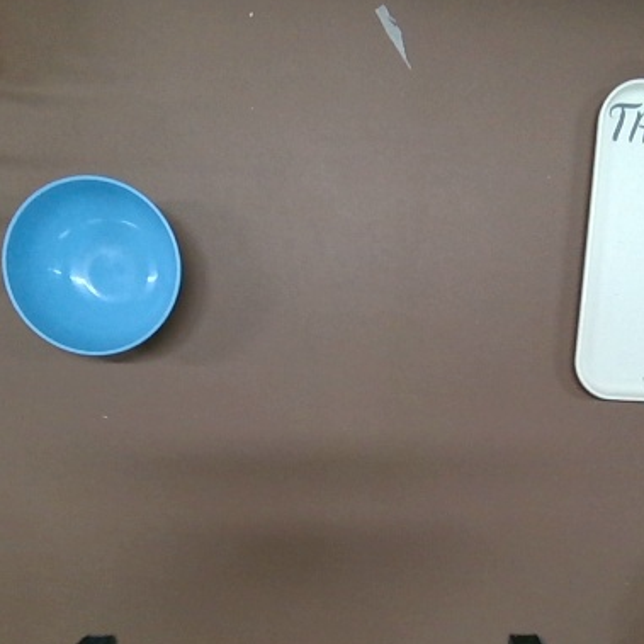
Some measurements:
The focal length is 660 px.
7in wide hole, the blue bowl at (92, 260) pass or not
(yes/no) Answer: yes
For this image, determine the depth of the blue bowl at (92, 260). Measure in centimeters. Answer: 53.4cm
